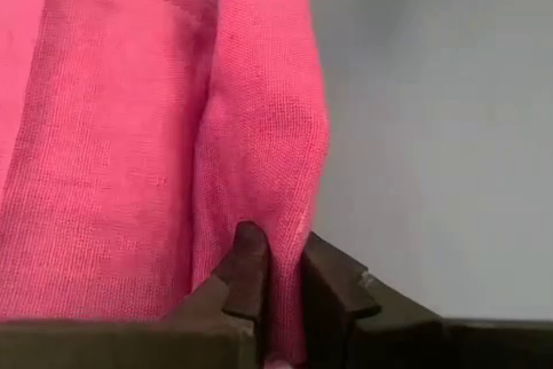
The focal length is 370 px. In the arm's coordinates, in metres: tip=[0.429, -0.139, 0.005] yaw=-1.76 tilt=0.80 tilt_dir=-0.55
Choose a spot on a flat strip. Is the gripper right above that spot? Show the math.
Flat strip: at (45, 147)
Spot straight below the gripper: (264, 256)
Offset right in the image ≈ -0.067 m
Offset up in the image ≈ 0.025 m
Image right, in the arm's axes = (cos(yaw), sin(yaw)) = (cos(-1.76), sin(-1.76)) = (-0.188, -0.982)
Image up, in the arm's axes = (-sin(yaw), cos(yaw)) = (0.982, -0.188)
Move = offset right × image right + offset up × image up = -0.067 × (-0.188, -0.982) + 0.025 × (0.982, -0.188) = (0.037, 0.061) m
New position = tip + move = (0.429, -0.139) + (0.037, 0.061) = (0.466, -0.078) m
Length of the move = √(0.037² + 0.061²) = 0.071 m
Lined up (within 0.02 m)? 0.071 ≥ 0.02, so no
